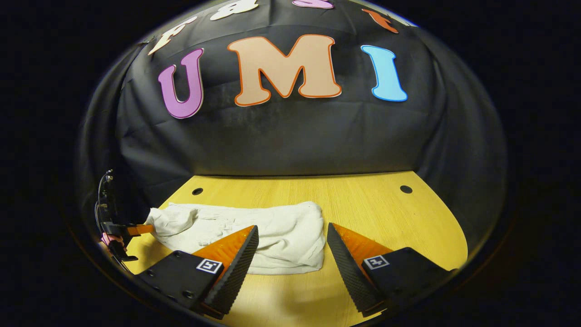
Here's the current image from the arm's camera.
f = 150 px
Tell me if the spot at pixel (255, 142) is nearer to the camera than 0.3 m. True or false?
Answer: false
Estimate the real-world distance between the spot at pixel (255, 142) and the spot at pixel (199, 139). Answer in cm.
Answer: around 24.0 cm
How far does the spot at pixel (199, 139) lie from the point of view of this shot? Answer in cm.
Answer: around 49.4 cm
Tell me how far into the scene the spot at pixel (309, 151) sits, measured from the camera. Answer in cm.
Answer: around 50.7 cm
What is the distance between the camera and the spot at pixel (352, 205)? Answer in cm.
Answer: around 40.7 cm
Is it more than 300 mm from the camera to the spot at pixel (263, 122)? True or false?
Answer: true
